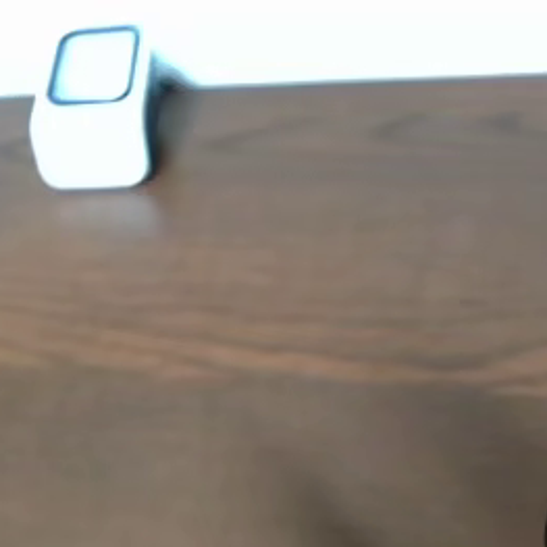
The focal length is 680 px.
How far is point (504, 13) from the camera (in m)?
0.546
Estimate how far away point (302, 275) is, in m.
0.441
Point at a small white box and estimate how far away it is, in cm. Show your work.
Position in the image: (94, 107)
Opposite edges: (107, 25), (107, 188)
Apparent size = 188 - 25 = 163 px
Real size: about 13.5 cm
Distance from the camera = focal length * real size / apparent size = 680 * 13.5 / 163 = 56.3 cm
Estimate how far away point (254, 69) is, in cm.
62.6
